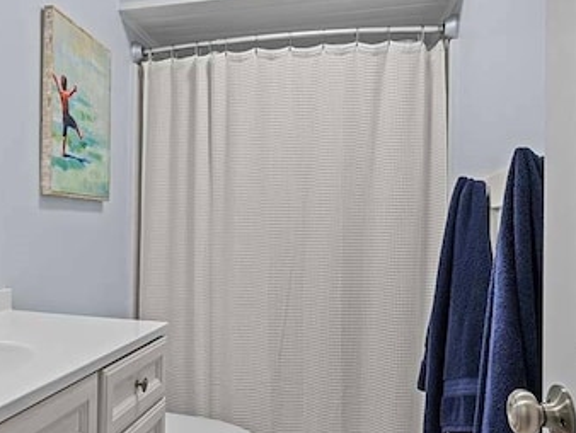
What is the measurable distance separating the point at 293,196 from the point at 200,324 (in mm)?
659

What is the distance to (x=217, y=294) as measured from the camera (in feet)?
7.33

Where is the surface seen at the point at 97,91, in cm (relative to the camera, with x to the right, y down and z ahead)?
(-71, -46, 198)

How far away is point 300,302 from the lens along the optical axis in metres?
2.18

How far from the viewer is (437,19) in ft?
7.80

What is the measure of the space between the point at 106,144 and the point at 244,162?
559 mm

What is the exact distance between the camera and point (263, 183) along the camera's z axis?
223cm

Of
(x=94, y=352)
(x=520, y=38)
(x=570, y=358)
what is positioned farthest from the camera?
(x=520, y=38)

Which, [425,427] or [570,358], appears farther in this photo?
[425,427]

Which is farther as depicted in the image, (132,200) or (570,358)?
(132,200)

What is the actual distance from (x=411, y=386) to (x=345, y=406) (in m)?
0.27

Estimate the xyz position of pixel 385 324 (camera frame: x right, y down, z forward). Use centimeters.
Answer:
(37, 42, 210)

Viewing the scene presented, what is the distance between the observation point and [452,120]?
7.12 ft

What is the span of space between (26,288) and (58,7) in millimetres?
922

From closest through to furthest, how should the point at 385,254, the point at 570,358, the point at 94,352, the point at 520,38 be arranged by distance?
the point at 570,358, the point at 94,352, the point at 520,38, the point at 385,254

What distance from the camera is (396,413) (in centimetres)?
207

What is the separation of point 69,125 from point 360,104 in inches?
43.5

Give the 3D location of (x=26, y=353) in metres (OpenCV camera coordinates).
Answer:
(-0.51, 0.27, 0.99)

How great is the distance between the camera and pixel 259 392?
216 centimetres

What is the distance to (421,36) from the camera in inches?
87.5

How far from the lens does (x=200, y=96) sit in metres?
2.31

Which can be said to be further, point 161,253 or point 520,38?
point 161,253

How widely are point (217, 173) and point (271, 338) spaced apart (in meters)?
0.72
